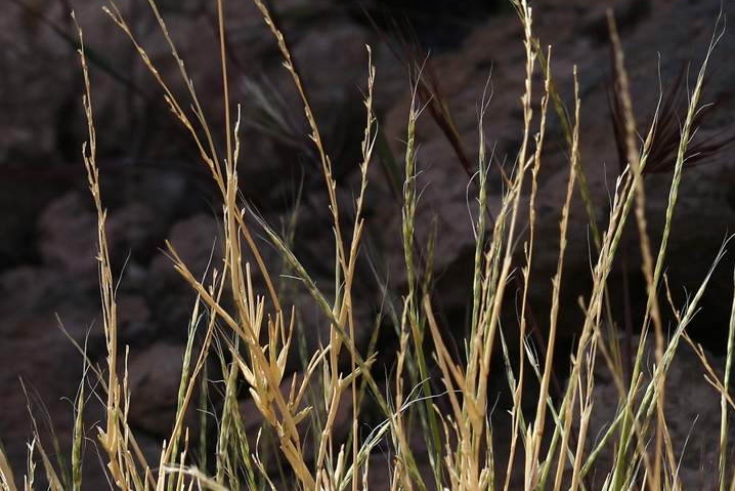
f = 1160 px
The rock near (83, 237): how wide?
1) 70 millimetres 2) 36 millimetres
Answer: 1)
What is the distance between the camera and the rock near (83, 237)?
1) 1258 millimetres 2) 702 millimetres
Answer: 2)
